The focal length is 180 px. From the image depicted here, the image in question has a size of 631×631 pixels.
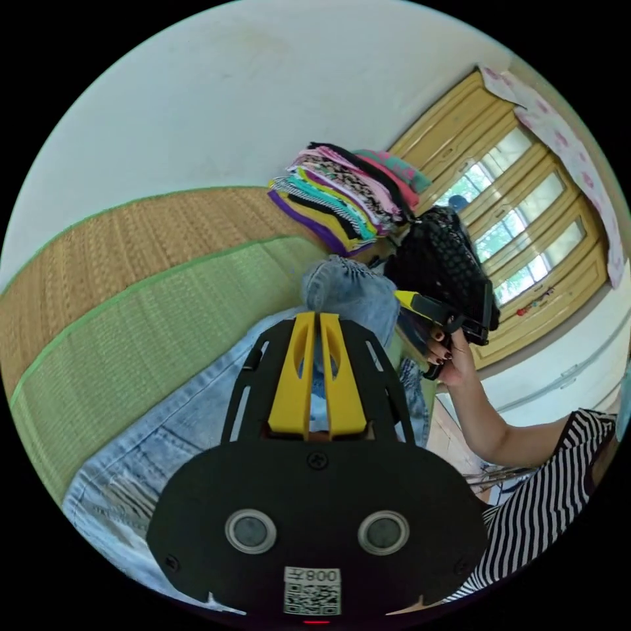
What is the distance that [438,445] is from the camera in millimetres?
1312

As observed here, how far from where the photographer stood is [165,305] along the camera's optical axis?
0.249 m

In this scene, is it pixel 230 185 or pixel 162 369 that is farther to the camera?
pixel 230 185

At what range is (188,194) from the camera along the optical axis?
0.360m

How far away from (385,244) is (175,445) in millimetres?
1124

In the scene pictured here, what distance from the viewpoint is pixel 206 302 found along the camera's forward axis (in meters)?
0.297

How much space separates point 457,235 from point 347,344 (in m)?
0.516

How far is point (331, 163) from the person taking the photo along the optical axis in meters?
0.432

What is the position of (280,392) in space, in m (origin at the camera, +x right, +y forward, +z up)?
(-0.015, 0.073, -0.029)

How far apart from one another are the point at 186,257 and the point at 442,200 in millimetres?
1475

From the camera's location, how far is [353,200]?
0.468 metres

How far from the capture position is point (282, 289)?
0.406 m

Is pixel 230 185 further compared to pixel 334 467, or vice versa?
pixel 230 185

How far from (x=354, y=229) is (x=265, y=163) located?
0.401m

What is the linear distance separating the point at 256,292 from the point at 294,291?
0.094 metres

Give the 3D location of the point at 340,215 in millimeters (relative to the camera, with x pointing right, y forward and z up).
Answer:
(68, 495, 313)

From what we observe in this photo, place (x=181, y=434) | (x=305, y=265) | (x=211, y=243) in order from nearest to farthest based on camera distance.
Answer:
(x=181, y=434) → (x=211, y=243) → (x=305, y=265)

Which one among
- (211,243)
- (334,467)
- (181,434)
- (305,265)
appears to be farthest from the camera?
(305,265)

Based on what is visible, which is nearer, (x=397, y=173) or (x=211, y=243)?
(x=211, y=243)

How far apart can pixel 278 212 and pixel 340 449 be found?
25.42 inches

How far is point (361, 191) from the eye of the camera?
1.470 feet

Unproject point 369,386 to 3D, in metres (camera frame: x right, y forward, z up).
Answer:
(0.023, 0.075, -0.028)

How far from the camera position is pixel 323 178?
46.6 cm
